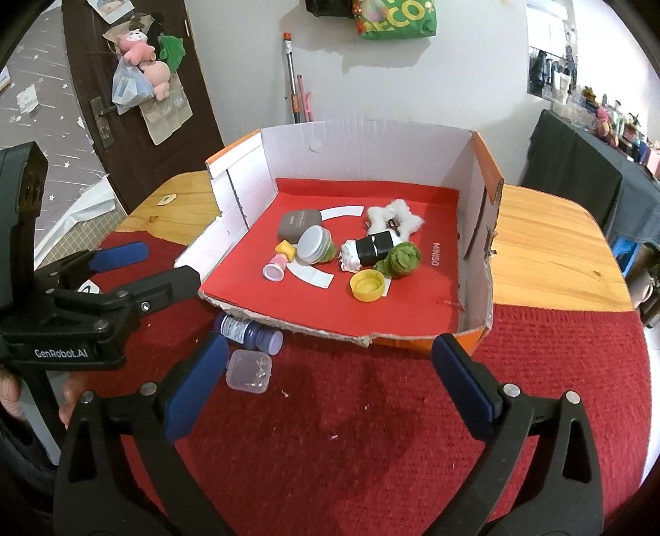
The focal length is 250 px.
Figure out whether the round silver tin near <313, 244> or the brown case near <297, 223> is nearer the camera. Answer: the round silver tin
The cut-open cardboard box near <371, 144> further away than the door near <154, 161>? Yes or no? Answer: no
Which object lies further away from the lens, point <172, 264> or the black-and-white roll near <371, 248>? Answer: point <172, 264>
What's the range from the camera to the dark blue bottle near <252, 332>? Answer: about 19.2cm
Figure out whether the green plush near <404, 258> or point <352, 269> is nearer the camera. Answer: the green plush near <404, 258>
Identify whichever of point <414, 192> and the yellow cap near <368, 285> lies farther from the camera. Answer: point <414, 192>
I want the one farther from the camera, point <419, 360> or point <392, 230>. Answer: point <392, 230>
